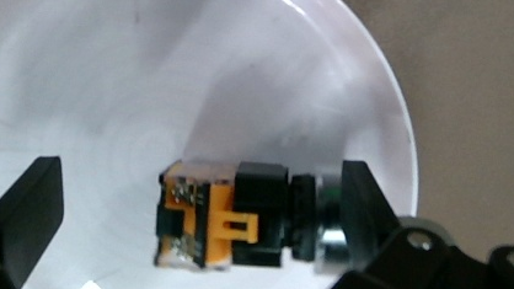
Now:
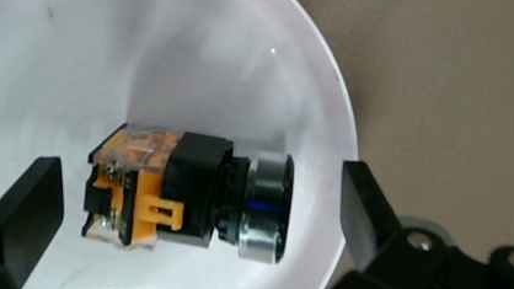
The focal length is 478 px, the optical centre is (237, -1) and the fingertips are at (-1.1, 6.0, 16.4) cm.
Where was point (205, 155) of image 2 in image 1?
[269, 171]
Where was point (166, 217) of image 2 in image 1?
[241, 231]
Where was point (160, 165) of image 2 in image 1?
[230, 178]
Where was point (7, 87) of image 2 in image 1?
[83, 81]
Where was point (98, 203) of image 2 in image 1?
[171, 227]
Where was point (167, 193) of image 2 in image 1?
[240, 206]
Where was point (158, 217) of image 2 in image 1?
[232, 233]
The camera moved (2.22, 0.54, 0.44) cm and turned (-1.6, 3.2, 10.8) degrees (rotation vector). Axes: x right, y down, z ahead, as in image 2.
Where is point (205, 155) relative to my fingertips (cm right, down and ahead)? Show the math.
Same point in image 1: (269, 171)
Lens distortion: small
With the camera's turn undone = (269, 171) rotated by (1.6, -3.2, -10.8) degrees = (272, 149)
Parallax in x = 272 - 205 = 67 px
Pixels from centre = 272 - 237 = 35 px
Depth = (focal length × move right - pixels from centre × move ahead) / parallax = (478 × 2.22 - 35 × 0.44) / 67 = (1061.16 - 15.4) / 67 = 1045.76 / 67 = 15.6 cm
Right of the camera = (x - centre x) × depth / focal length = (205 - 237) × 15.6 / 478 = -1.0 cm
Down from the camera = (y - centre y) × depth / focal length = (155 - (-1)) × 15.6 / 478 = 5.1 cm
From the fingertips = (right, down, depth) - fingertips = (-1.0, 5.1, 15.6) - (-1.1, 6.0, 16.4) = (0.1, -0.9, -0.8) cm
Is that point where the fingertips would close? yes
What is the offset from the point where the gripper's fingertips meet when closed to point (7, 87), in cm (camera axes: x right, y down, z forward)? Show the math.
Same point in image 1: (83, 81)
Lens distortion: small
With the camera's turn undone = (83, 81) rotated by (1.6, -3.2, -10.8) degrees = (71, 99)
Parallax in x = 71 - 7 = 64 px
Pixels from centre = 71 - 237 = -166 px
Depth = (focal length × move right - pixels from centre × move ahead) / parallax = (478 × 2.22 - (-166) × 0.44) / 64 = (1061.16 - (-73.04)) / 64 = 1134.2 / 64 = 17.7 cm
Right of the camera = (x - centre x) × depth / focal length = (7 - 237) × 17.7 / 478 = -8.5 cm
Down from the camera = (y - centre y) × depth / focal length = (87 - (-1)) × 17.7 / 478 = 3.3 cm
From the fingertips = (right, down, depth) - fingertips = (-8.5, 3.3, 17.7) - (-1.1, 6.0, 16.4) = (-7.4, -2.7, 1.3) cm
Is that point where the fingertips would close? no
